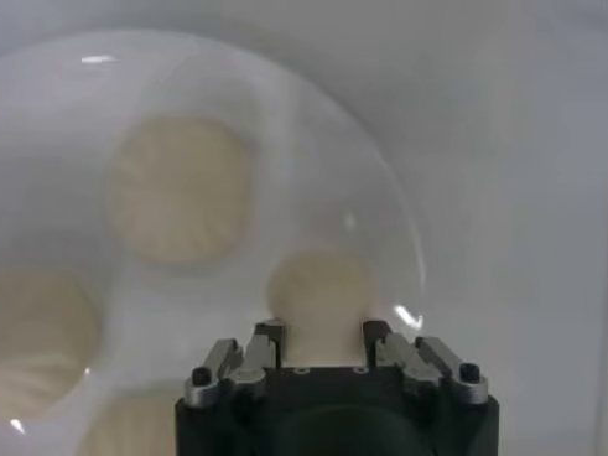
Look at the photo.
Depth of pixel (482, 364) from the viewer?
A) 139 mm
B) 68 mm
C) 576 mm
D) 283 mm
D
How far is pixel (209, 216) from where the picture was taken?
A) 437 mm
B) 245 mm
B
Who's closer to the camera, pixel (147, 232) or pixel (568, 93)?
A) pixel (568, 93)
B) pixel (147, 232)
B
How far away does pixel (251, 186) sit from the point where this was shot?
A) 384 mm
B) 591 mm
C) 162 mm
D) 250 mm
D
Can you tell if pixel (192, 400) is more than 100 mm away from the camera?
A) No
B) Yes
B
